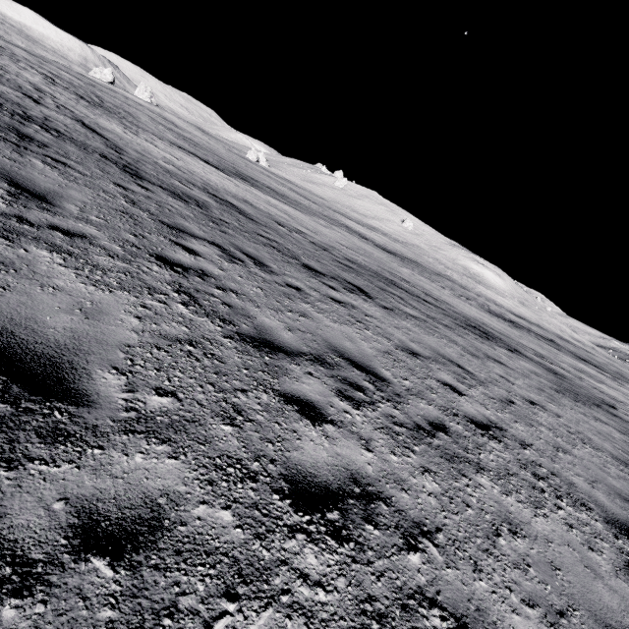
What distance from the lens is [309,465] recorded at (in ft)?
8.87

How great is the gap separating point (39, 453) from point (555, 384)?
1545 cm

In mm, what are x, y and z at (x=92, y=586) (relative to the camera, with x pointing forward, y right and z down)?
(1418, -999, 1225)

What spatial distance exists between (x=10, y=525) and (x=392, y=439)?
3281 millimetres

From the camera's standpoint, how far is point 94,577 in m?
1.45

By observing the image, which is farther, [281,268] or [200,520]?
[281,268]

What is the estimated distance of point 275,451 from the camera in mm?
2654

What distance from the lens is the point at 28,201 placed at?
14.5ft

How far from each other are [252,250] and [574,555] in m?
7.93

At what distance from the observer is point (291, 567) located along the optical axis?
1.91 meters

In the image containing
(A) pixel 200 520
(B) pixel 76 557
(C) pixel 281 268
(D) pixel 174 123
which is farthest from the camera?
(D) pixel 174 123

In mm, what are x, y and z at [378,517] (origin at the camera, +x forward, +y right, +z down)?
(2584, 529, 1667)

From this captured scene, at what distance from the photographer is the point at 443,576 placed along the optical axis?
7.86 ft

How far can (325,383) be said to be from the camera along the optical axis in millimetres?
4090

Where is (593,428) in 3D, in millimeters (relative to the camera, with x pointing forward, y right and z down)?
(9008, 7980, 3279)

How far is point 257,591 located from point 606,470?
8133 millimetres

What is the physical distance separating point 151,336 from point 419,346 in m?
6.38

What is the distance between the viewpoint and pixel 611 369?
146ft

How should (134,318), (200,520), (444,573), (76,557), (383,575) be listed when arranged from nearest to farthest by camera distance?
1. (76,557)
2. (200,520)
3. (383,575)
4. (444,573)
5. (134,318)

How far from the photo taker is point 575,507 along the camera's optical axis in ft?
14.5

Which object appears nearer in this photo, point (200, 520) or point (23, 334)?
point (200, 520)

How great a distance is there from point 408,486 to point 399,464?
274 mm

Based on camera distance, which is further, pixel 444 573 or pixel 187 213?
pixel 187 213
